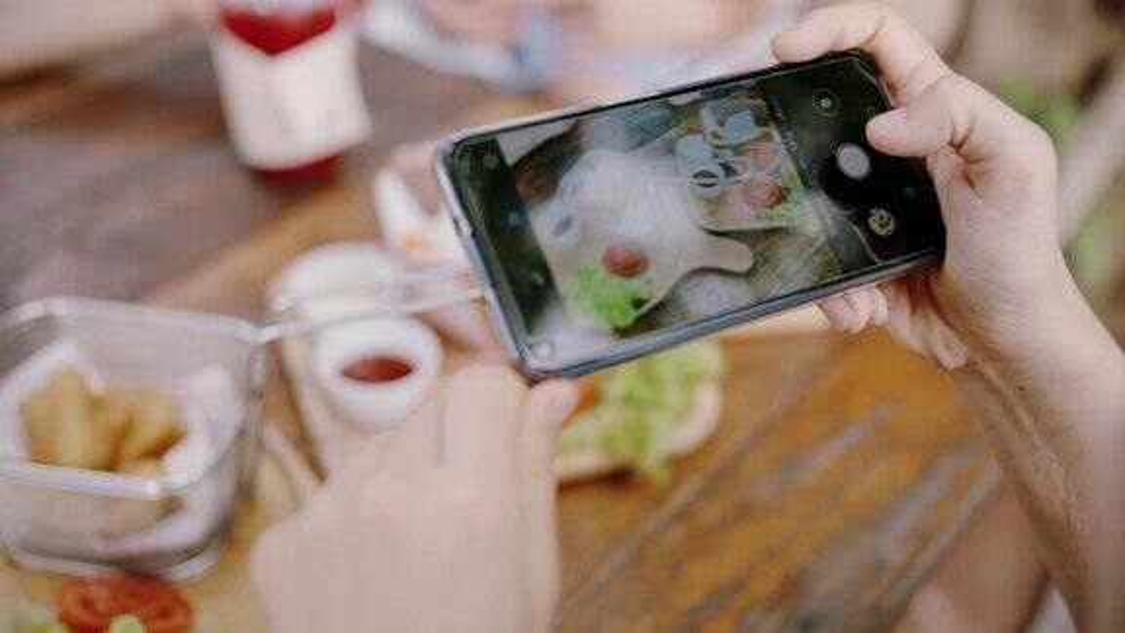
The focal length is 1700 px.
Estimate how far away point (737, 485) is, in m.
0.668
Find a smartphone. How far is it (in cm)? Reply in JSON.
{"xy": [686, 210], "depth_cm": 56.5}
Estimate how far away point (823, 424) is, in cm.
69.4
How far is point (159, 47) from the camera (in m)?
0.828
